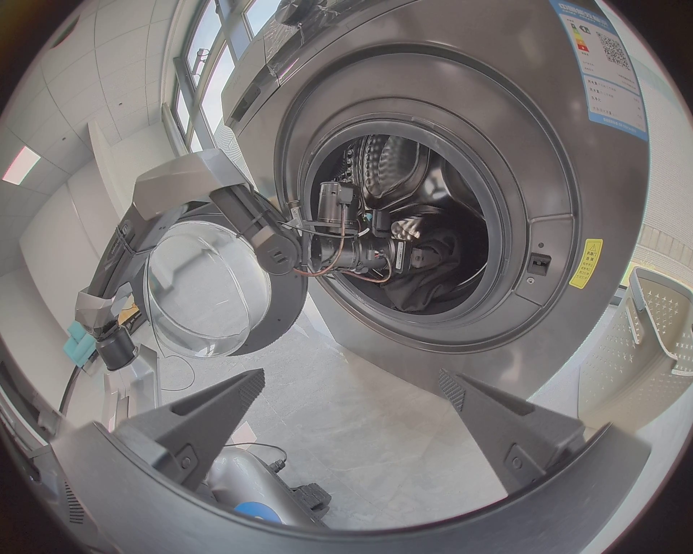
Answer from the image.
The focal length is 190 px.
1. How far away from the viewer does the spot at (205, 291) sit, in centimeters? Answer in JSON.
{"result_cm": 28.6}
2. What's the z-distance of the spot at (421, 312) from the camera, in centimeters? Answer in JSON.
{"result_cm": 31.5}
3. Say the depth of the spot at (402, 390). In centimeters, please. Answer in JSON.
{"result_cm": 49.0}
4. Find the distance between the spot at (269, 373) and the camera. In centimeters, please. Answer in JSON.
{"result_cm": 66.7}
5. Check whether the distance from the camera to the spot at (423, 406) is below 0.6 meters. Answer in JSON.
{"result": true}
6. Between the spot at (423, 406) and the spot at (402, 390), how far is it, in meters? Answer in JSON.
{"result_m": 0.079}
